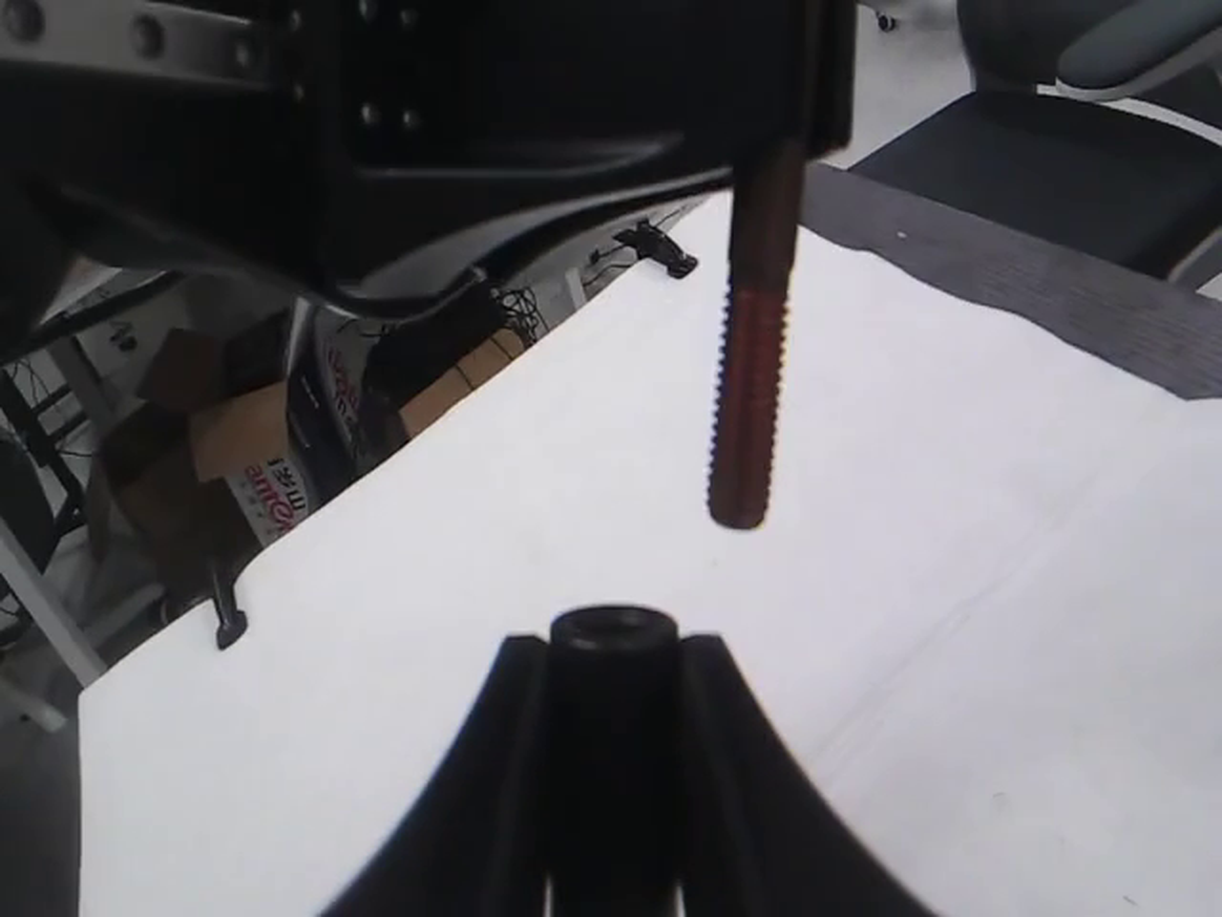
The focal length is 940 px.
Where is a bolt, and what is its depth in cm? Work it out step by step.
Location: (747, 362)
Opposite edges: (737, 528), (772, 147)
Size in pixels = √((772 - 737)² + (528 - 147)²) = 383 px
Actual size ≈ 4.2 cm
Distance from the camera = focal length × actual size / size in pixels = 940 × 4.2 / 383 = 10.3 cm
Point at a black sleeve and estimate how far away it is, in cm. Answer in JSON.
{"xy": [615, 635], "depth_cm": 10.2}
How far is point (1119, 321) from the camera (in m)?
0.462
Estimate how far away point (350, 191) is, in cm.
11.9
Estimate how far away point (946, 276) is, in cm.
53.9
